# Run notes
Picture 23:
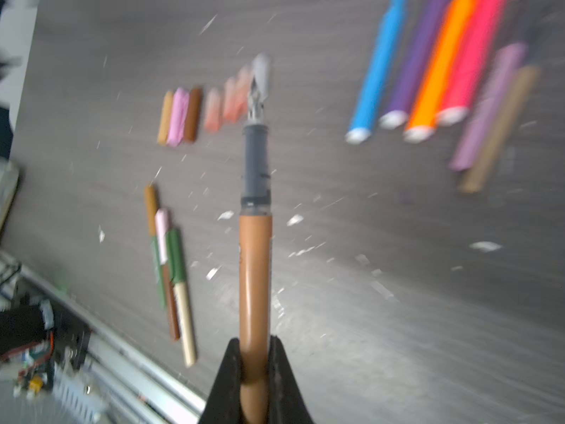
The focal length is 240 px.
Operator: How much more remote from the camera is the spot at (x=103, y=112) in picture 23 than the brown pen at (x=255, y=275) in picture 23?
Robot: 248 millimeters
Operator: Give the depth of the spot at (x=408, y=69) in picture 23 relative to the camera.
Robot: 191 millimeters
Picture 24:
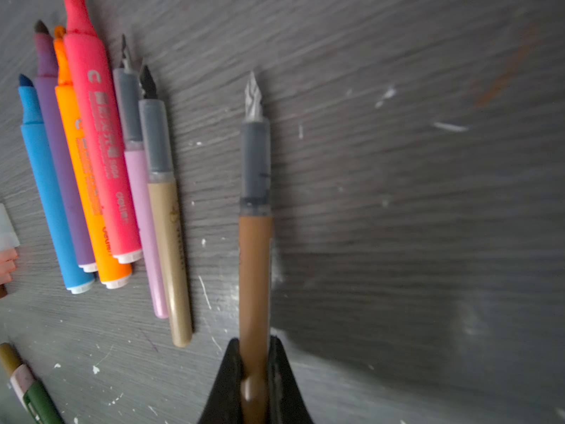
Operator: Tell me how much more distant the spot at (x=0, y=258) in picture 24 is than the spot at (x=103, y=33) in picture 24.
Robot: 74 millimeters
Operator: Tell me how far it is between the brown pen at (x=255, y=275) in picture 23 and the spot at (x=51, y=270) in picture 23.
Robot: 452 millimeters
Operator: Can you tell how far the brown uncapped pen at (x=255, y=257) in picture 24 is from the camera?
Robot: 75 millimeters
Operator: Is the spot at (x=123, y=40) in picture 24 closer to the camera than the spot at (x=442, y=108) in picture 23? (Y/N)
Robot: Y
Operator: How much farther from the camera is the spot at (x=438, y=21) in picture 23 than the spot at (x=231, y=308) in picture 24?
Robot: 83 millimeters
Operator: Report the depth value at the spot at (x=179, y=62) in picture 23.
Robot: 283 millimeters
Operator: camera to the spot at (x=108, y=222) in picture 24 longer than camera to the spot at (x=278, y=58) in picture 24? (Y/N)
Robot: Y
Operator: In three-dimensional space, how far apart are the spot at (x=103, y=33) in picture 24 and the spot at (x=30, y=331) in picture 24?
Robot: 283 millimeters
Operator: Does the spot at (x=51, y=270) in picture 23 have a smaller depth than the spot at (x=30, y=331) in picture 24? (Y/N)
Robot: N
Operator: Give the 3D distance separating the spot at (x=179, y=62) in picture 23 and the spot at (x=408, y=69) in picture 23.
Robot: 252 millimeters
